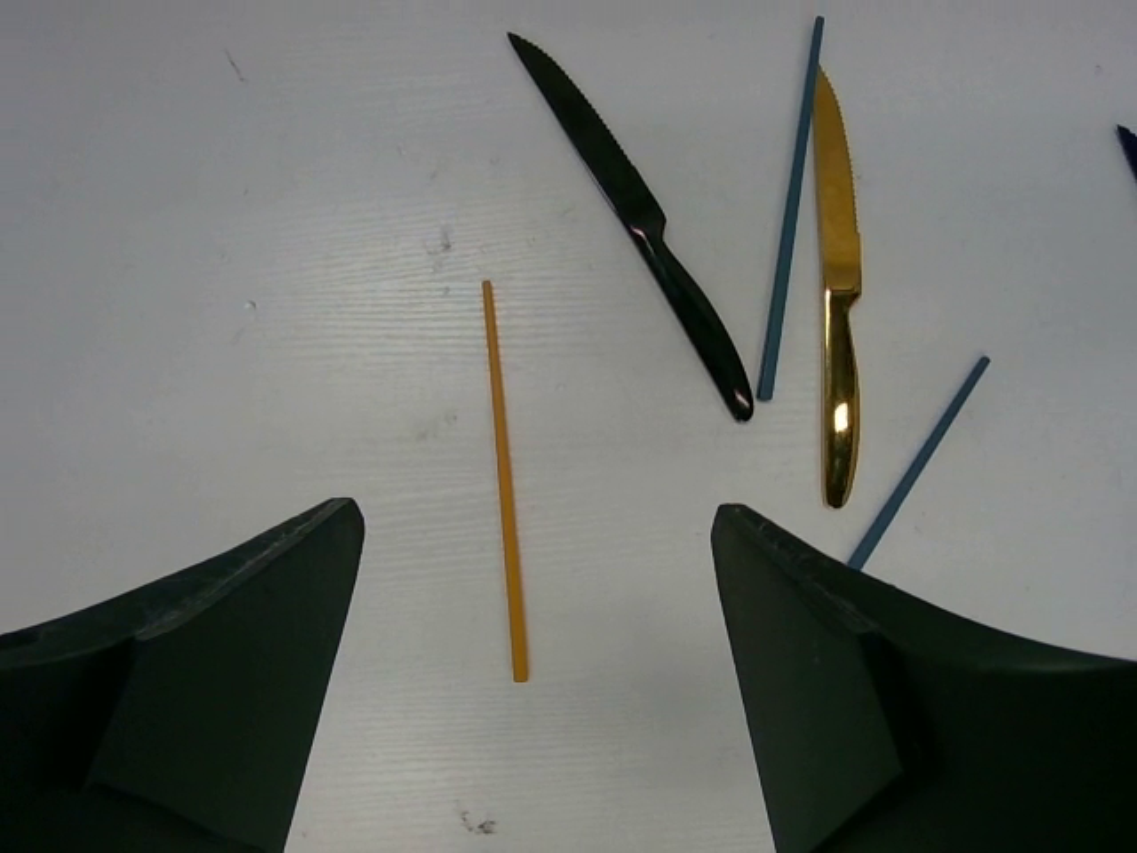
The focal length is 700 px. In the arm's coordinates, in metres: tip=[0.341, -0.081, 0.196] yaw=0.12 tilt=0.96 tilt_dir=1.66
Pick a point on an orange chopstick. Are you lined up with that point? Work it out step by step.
Orange chopstick: at (519, 640)
Going straight down, the gripper lands at: (532, 502)
Error right in the image ~ -0.005 m
Error up in the image ~ -0.064 m
Image right, in the arm's axes = (cos(yaw), sin(yaw)) = (cos(0.12), sin(0.12)) = (0.993, 0.120)
Image up, in the arm's axes = (-sin(yaw), cos(yaw)) = (-0.120, 0.993)
Move = error right * image right + error up * image up = -0.005 * (0.993, 0.120) + (-0.064) * (-0.120, 0.993) = (0.003, -0.064) m
New position = tip + move = (0.341, -0.081) + (0.003, -0.064) = (0.344, -0.145) m
Length of the move = sqrt(0.003**2 + (-0.064)**2) = 0.064 m
Lined up (within 0.02 m)? 0.064 >= 0.02, so no
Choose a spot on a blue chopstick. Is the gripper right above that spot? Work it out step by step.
Blue chopstick: at (914, 471)
Going straight down, the gripper lands at: (532, 502)
Error right in the image ~ 0.182 m
Error up in the image ~ 0.016 m
Image right, in the arm's axes = (cos(yaw), sin(yaw)) = (cos(0.12), sin(0.12)) = (0.993, 0.120)
Image up, in the arm's axes = (-sin(yaw), cos(yaw)) = (-0.120, 0.993)
Move = error right * image right + error up * image up = 0.182 * (0.993, 0.120) + 0.016 * (-0.120, 0.993) = (0.179, 0.038) m
New position = tip + move = (0.341, -0.081) + (0.179, 0.038) = (0.520, -0.043) m
Length of the move = sqrt(0.179**2 + 0.038**2) = 0.183 m
Lined up (within 0.02 m)? 0.183 >= 0.02, so no
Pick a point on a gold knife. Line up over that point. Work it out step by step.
Gold knife: at (839, 239)
Going straight down, the gripper lands at: (532, 502)
Error right in the image ~ 0.146 m
Error up in the image ~ 0.127 m
Image right, in the arm's axes = (cos(yaw), sin(yaw)) = (cos(0.12), sin(0.12)) = (0.993, 0.120)
Image up, in the arm's axes = (-sin(yaw), cos(yaw)) = (-0.120, 0.993)
Move = error right * image right + error up * image up = 0.146 * (0.993, 0.120) + 0.127 * (-0.120, 0.993) = (0.130, 0.144) m
New position = tip + move = (0.341, -0.081) + (0.130, 0.144) = (0.471, 0.063) m
Length of the move = sqrt(0.130**2 + 0.144**2) = 0.194 m
Already lined up (within 0.02 m)? 0.194 >= 0.02, so no
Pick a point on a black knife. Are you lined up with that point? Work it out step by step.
Black knife: at (633, 203)
Going straight down, the gripper lands at: (532, 502)
Error right in the image ~ 0.047 m
Error up in the image ~ 0.141 m
Image right, in the arm's axes = (cos(yaw), sin(yaw)) = (cos(0.12), sin(0.12)) = (0.993, 0.120)
Image up, in the arm's axes = (-sin(yaw), cos(yaw)) = (-0.120, 0.993)
Move = error right * image right + error up * image up = 0.047 * (0.993, 0.120) + 0.141 * (-0.120, 0.993) = (0.030, 0.146) m
New position = tip + move = (0.341, -0.081) + (0.030, 0.146) = (0.371, 0.065) m
Length of the move = sqrt(0.030**2 + 0.146**2) = 0.149 m
Lined up (within 0.02 m)? 0.149 >= 0.02, so no
